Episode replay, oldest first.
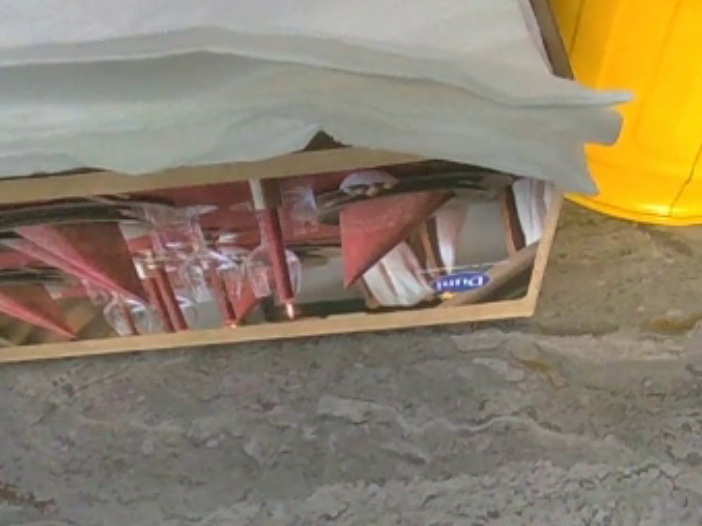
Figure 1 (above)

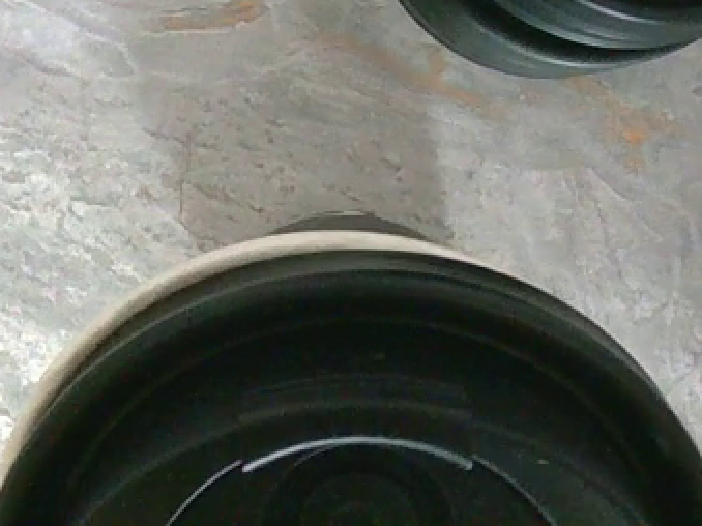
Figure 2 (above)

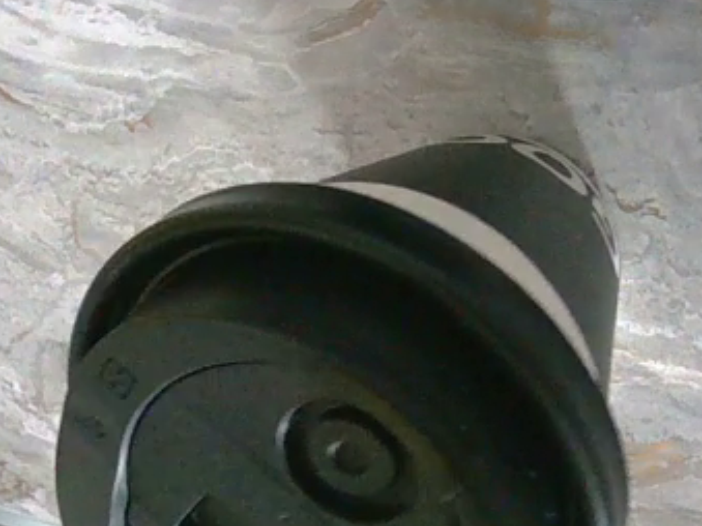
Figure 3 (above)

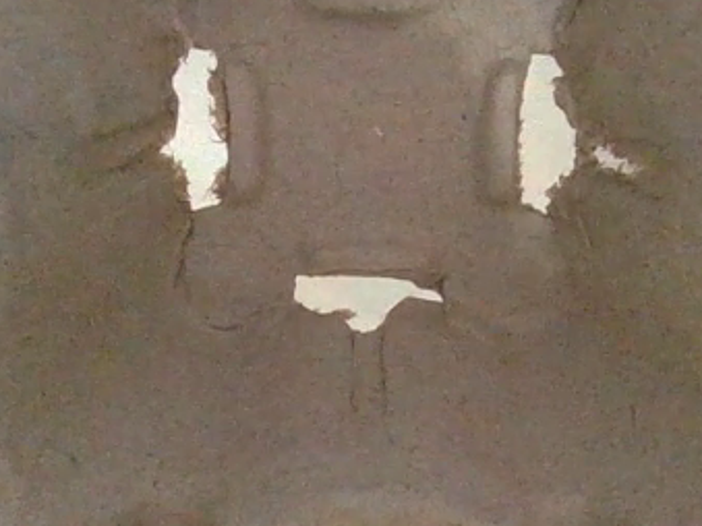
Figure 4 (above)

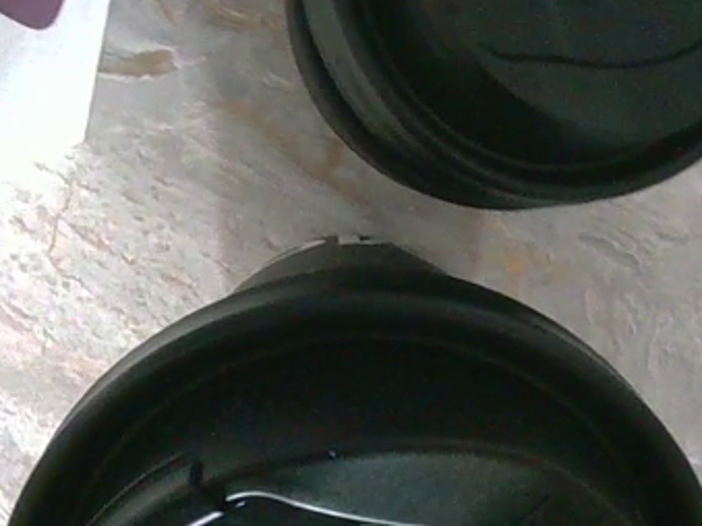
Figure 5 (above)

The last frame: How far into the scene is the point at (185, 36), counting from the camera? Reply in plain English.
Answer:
Somewhere near 19 cm.
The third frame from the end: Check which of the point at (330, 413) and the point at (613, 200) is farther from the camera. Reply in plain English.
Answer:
The point at (613, 200), it's more distant.
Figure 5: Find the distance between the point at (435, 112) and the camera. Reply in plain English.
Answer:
The depth is 13 cm.
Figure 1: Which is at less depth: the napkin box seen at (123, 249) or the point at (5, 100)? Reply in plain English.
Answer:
Closer: the point at (5, 100)
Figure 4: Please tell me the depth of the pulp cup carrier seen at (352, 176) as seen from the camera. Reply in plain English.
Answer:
Its depth is about 11 cm.
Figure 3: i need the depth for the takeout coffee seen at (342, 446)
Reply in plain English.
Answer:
Estimated at 10 cm.
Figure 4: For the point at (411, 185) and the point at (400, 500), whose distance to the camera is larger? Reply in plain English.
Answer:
That would be the point at (411, 185).
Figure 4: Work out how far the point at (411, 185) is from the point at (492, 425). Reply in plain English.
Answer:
Straight line: 3 cm.
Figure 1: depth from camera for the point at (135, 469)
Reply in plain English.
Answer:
Looks like 17 cm.
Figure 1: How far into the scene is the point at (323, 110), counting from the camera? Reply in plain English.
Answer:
About 12 cm from the camera.
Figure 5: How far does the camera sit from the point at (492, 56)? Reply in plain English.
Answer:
12 cm or so.
